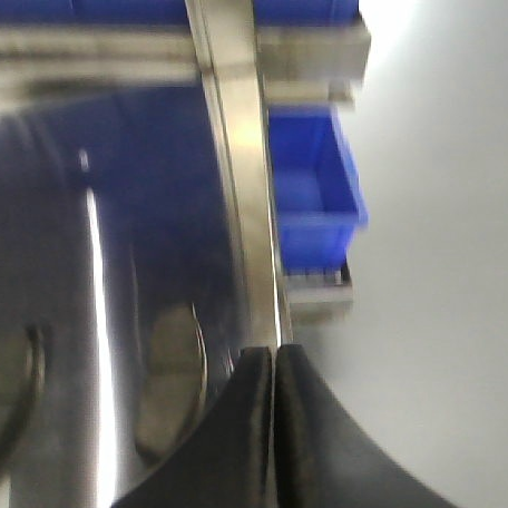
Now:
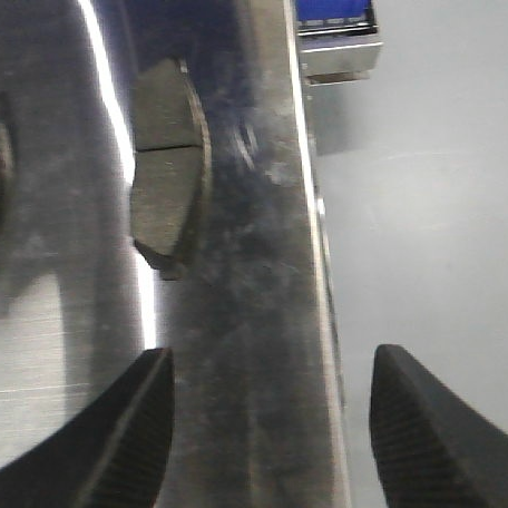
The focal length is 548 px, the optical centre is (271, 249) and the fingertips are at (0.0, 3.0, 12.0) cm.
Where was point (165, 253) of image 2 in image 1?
[163, 449]
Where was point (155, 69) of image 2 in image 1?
[173, 313]
